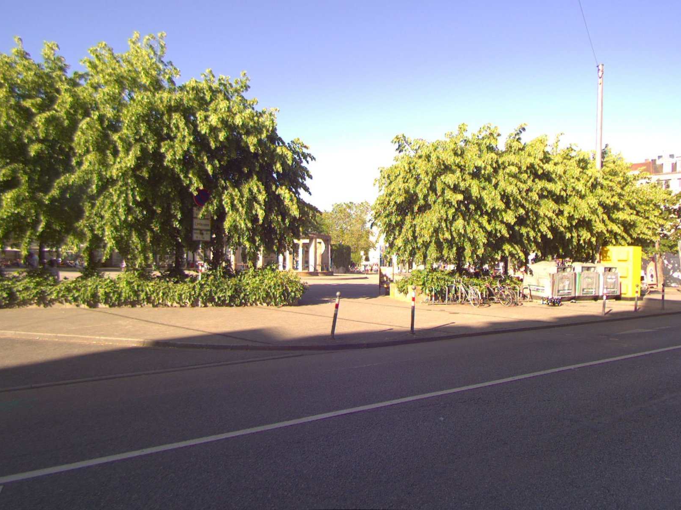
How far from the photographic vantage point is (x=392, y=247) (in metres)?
17.5

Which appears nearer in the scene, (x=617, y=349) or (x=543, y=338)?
(x=617, y=349)

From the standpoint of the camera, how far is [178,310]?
1241 centimetres

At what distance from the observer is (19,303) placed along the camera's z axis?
498 inches

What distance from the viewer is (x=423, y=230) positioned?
592 inches

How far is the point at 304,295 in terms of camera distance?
16689 mm

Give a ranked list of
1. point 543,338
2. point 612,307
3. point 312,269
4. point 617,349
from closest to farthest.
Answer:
point 617,349 → point 543,338 → point 612,307 → point 312,269

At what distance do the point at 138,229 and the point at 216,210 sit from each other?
7.61 ft

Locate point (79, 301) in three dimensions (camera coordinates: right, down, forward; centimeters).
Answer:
(-787, 135, 1295)

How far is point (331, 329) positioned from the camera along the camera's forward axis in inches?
380

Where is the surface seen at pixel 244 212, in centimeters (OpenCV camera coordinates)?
(-301, -127, 1331)

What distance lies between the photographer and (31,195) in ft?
40.9

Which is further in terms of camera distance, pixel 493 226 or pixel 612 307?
pixel 493 226

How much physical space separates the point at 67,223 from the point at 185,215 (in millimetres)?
3277

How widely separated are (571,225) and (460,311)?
9.33 metres

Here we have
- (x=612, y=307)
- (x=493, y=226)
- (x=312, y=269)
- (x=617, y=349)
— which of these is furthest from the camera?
(x=312, y=269)

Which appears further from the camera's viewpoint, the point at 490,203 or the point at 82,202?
the point at 490,203

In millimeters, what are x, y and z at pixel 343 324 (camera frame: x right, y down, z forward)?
(85, 1631, 10120)

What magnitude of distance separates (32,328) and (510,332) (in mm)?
10383

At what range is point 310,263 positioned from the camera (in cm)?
3502

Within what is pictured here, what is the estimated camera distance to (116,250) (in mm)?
13438

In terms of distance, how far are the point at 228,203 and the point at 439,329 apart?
744 cm

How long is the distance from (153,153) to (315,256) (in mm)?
28569
